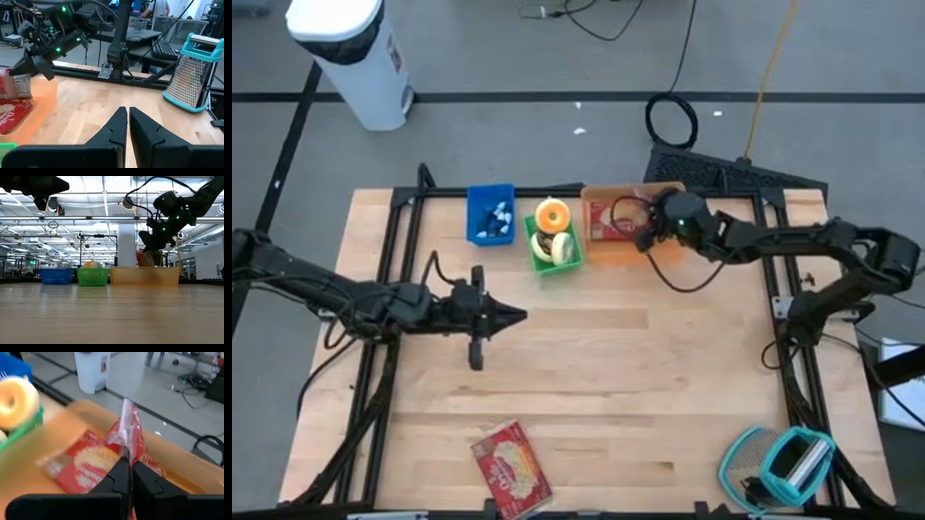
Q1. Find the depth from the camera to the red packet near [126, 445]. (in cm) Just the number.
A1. 10.5

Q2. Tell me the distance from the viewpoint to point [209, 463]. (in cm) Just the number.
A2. 19.1

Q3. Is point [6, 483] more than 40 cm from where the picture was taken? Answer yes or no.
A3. no

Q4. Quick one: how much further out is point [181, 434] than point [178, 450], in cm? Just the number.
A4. 125.5

